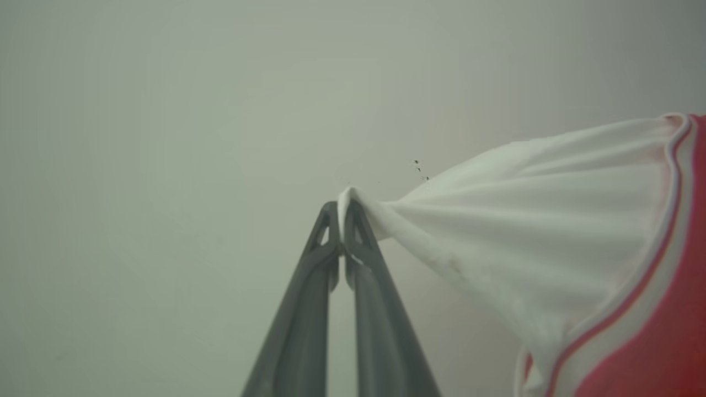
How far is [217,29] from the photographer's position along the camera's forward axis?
465 millimetres

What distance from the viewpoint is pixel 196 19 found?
0.46 metres

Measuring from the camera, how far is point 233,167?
46.3 cm

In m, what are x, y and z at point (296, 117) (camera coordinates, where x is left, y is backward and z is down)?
(0.098, -0.477, -0.126)

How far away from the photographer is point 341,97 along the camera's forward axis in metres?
0.49

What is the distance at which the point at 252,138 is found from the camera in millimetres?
469

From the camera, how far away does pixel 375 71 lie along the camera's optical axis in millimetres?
497

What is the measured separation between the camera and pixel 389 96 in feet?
1.66

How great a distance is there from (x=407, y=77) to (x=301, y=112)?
8.38 inches

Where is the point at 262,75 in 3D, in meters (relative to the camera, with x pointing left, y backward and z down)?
(0.158, -0.473, -0.200)

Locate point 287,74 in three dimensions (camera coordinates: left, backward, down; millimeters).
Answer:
(115, -478, -203)

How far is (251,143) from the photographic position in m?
0.47

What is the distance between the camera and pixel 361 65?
0.50m
